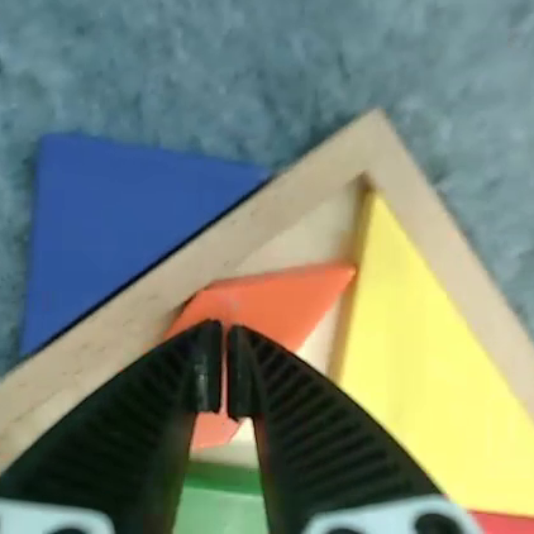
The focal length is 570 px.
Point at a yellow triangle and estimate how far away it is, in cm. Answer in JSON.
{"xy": [414, 366], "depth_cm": 12.5}
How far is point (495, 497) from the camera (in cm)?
13.2
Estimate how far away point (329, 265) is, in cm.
12.4
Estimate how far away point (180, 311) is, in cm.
12.3
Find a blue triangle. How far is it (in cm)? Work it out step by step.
Pixel: (115, 205)
Opposite edges: (51, 134), (148, 267)
Size in pixels = √((148 − 51)² + (267 − 134)²) = 165 px
Real size ≈ 3.3 cm
Depth = focal length × real size / size in pixels = 570 × 3.3 / 165 = 11.4 cm
